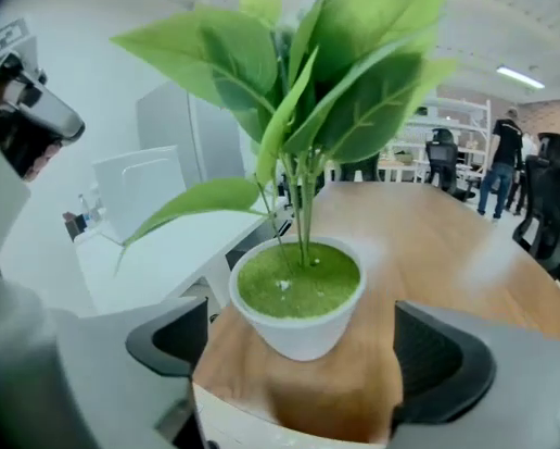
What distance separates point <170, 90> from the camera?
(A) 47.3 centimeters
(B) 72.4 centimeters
(B)
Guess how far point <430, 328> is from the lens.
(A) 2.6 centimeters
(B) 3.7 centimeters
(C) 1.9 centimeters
(B)
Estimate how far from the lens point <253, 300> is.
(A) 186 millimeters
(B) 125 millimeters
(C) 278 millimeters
(B)
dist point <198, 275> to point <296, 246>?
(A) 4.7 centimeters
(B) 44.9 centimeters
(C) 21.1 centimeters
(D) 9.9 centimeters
(C)
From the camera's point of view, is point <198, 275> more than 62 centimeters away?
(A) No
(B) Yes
(A)
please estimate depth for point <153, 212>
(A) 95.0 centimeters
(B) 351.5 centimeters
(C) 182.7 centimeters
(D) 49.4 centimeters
(D)
